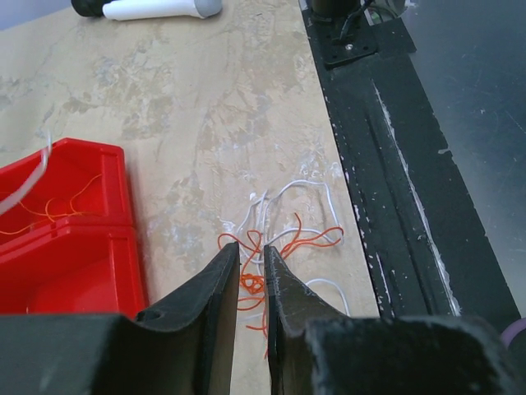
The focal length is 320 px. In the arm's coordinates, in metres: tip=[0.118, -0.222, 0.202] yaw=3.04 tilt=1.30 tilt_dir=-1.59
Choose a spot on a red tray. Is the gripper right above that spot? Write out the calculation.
Red tray: pixel (77, 269)
Spot straight below the gripper: (311, 305)
Error right in the picture ≈ -0.285 m
Error up in the picture ≈ 0.050 m
Picture right, in the arm's axes = (cos(yaw), sin(yaw)) = (cos(3.04), sin(3.04)) = (-0.995, 0.101)
Picture up, in the arm's axes = (-sin(yaw), cos(yaw)) = (-0.101, -0.995)
Move = error right × picture right + error up × picture up = -0.285 × (-0.995, 0.101) + 0.050 × (-0.101, -0.995) = (0.279, -0.079) m
New position = tip + move = (0.118, -0.222) + (0.279, -0.079) = (0.397, -0.301) m
Distance to move = √(0.279² + (-0.079)²) = 0.290 m
Lined up (within 0.02 m)? 0.290 ≥ 0.02, so no
